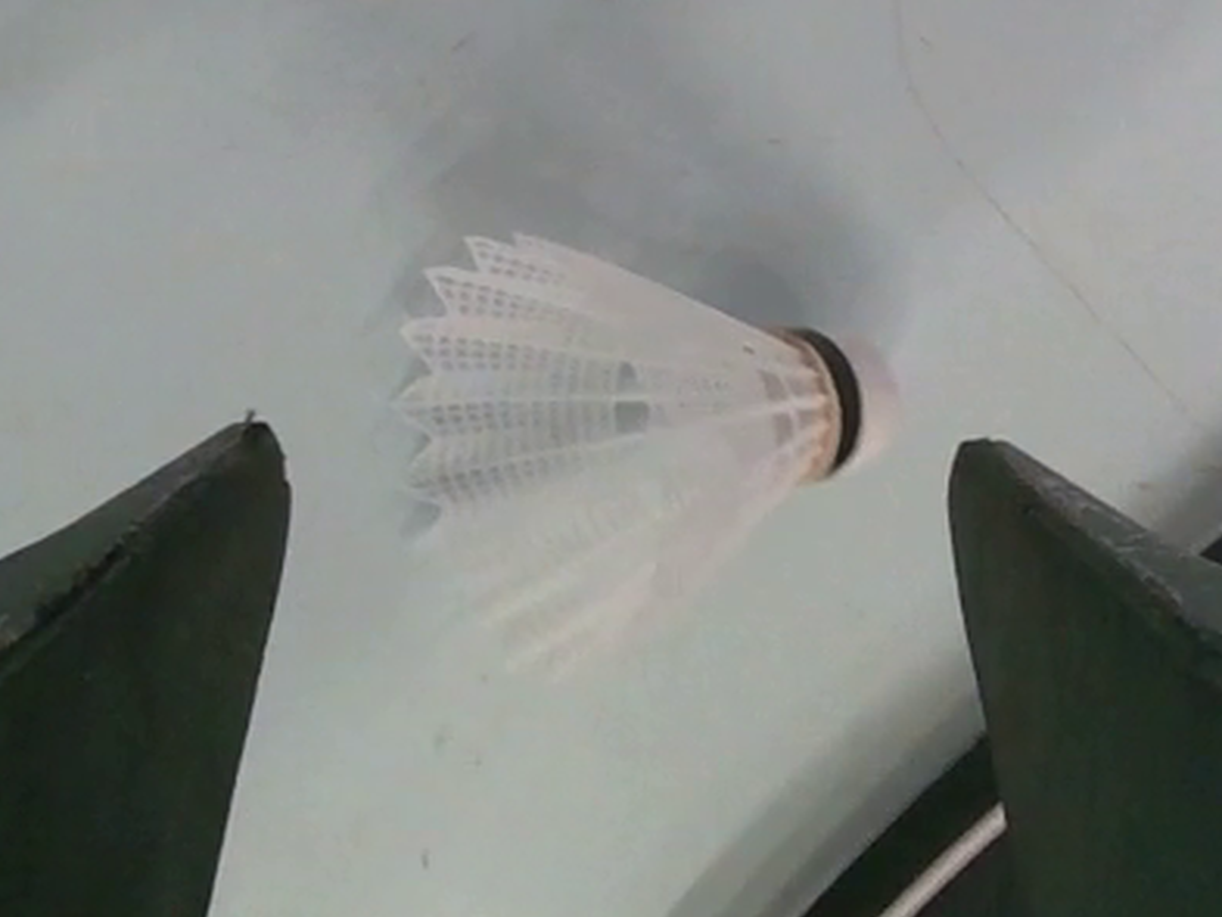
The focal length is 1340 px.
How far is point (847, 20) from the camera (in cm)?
24.6
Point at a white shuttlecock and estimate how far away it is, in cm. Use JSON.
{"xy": [632, 418], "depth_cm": 22.6}
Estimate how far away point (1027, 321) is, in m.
0.264
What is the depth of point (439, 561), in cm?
21.5
